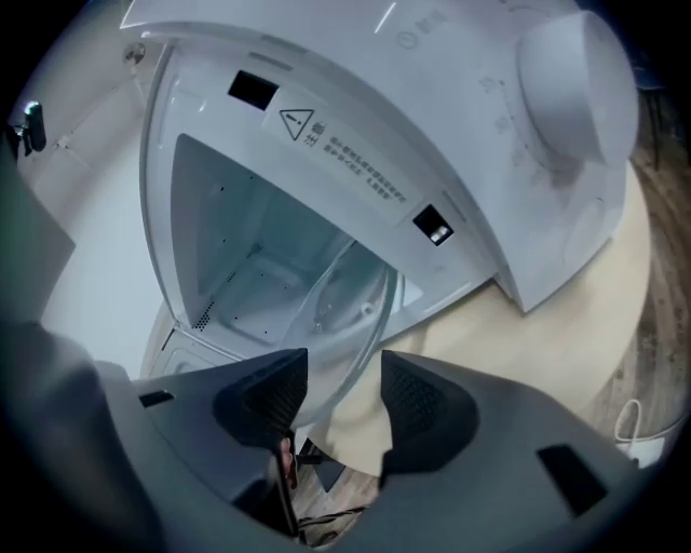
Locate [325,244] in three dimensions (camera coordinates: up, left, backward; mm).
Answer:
(62, 53, -392)

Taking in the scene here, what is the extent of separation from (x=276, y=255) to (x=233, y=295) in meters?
0.157

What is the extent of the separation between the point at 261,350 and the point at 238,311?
0.293ft

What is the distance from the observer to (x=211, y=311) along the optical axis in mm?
238

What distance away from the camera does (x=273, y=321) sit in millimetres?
324

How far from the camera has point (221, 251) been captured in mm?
243

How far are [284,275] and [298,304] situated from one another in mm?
84

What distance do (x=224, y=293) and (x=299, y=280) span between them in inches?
7.54

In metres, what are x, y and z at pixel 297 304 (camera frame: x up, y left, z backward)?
(-0.083, 0.122, -0.385)

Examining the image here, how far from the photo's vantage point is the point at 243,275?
33.2 cm

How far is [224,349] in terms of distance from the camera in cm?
22.2

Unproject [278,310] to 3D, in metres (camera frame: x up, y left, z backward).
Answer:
(-0.091, 0.156, -0.346)

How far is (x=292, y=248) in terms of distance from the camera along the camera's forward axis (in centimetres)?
39.9

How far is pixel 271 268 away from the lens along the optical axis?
395mm

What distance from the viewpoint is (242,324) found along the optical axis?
0.893 feet

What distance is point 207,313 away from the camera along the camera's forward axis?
232mm
